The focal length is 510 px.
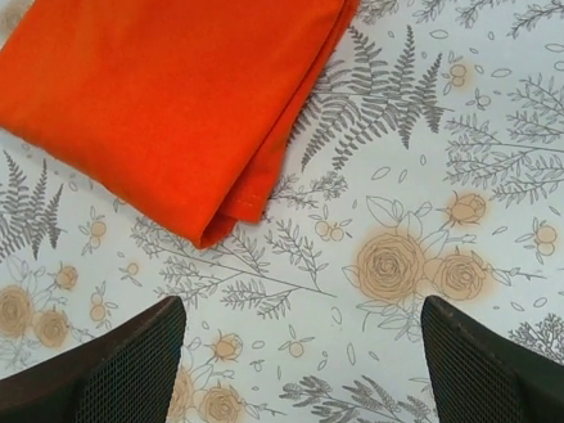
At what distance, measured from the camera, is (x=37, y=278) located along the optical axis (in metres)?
0.386

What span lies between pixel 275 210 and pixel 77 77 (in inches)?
6.40

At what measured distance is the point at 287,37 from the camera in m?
0.317

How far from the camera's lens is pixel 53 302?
1.240 feet

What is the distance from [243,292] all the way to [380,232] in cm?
9.7

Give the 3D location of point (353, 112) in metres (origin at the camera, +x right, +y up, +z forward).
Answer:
(0.046, 0.062, 0.320)

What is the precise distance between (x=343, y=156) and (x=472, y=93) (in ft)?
0.277

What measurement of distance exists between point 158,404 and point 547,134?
0.836ft

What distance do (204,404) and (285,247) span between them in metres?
0.116

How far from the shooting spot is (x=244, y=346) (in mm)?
321

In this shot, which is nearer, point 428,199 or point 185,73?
point 428,199

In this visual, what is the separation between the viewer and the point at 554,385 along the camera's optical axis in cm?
7.9

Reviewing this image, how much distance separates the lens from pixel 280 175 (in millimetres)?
331

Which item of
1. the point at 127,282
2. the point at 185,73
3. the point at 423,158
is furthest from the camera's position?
the point at 127,282

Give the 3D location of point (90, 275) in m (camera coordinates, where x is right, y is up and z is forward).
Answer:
(-0.139, -0.047, 0.370)

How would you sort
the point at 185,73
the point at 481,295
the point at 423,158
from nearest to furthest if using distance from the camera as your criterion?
the point at 481,295 < the point at 423,158 < the point at 185,73

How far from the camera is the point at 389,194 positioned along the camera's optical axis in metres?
0.304

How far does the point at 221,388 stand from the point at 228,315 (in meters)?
0.047

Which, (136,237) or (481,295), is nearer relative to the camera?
(481,295)

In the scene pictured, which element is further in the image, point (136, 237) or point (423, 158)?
point (136, 237)

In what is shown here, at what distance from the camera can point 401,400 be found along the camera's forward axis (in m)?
0.283

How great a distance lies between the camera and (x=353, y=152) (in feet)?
1.037

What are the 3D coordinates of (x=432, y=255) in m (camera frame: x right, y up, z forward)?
(0.088, -0.026, 0.290)
